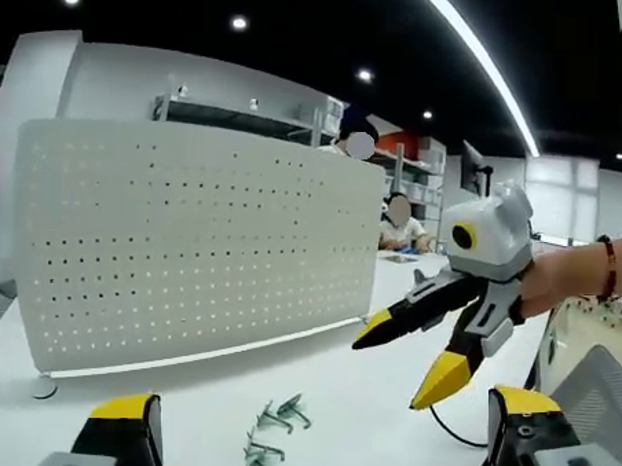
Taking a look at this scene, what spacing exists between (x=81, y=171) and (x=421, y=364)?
2.060 ft

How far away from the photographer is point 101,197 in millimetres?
315

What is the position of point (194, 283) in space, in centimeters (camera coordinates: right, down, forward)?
(-17.9, 7.5, 41.7)

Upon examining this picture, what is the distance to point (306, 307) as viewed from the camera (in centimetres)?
56.4

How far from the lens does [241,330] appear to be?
1.568 feet

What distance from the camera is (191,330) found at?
42.0 centimetres

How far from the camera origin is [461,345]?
0.18m

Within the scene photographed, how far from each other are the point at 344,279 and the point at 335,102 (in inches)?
113.14

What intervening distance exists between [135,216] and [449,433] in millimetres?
511

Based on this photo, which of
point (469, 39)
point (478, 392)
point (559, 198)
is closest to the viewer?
point (478, 392)

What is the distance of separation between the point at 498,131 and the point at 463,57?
241.3 centimetres

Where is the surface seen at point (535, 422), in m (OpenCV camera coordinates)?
(0.069, 0.056, 0.054)

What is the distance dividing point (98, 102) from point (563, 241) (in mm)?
7105

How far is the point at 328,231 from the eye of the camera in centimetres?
57.3

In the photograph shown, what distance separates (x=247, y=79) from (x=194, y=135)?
9.869ft

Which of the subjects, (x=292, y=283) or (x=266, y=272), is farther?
(x=292, y=283)

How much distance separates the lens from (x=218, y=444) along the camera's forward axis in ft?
0.81

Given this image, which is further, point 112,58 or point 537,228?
point 537,228

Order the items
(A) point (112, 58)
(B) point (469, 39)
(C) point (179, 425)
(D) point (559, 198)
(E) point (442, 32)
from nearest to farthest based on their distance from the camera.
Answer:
(C) point (179, 425) < (B) point (469, 39) < (A) point (112, 58) < (E) point (442, 32) < (D) point (559, 198)

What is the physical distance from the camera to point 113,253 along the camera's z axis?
1.098ft

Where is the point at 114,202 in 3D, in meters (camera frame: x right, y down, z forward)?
(-0.266, -0.047, 0.329)

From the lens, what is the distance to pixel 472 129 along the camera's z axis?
451.5 centimetres

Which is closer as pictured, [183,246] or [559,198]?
[183,246]
